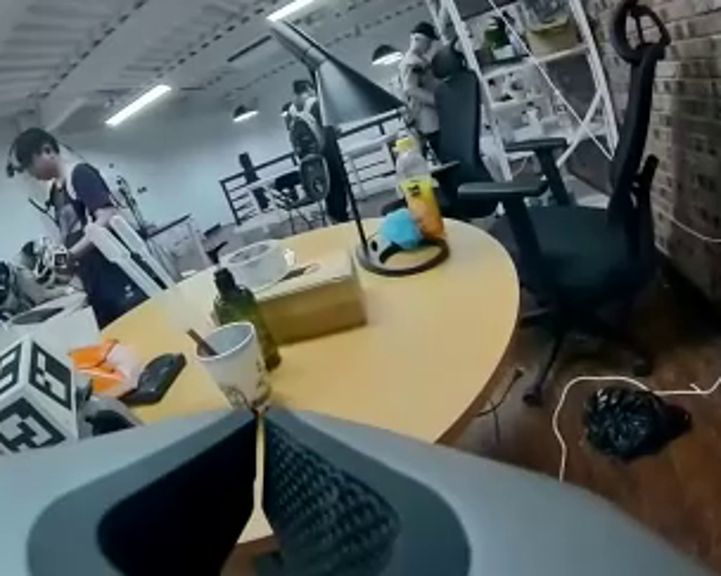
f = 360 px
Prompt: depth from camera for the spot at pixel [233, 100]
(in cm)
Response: 379.1 centimeters

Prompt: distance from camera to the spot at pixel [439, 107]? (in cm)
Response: 189.8 centimeters

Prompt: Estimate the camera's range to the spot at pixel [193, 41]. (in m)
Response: 3.283 meters

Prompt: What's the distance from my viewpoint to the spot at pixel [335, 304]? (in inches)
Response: 20.5 inches

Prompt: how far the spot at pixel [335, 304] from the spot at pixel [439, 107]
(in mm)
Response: 1787 millimeters

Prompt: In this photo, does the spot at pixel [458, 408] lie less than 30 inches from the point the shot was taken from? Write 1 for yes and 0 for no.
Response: 1

